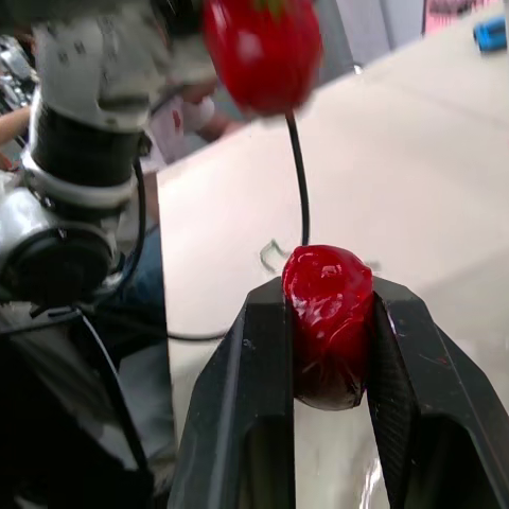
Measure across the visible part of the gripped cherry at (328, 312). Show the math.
Real size ≈ 3.2 cm
Edges: (328, 245), (328, 409)
Apparent size = 409 - 245 = 164 px
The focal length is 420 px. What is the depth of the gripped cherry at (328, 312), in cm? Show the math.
Distance from the camera = focal length × real size / apparent size = 420 × 3.2 / 164 = 8.2 cm
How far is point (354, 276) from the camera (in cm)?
8.1
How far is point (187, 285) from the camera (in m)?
0.442
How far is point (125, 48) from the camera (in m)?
0.200
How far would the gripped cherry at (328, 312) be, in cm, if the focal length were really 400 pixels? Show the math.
Distance from the camera = focal length × real size / apparent size = 400 × 3.2 / 164 = 7.8 cm
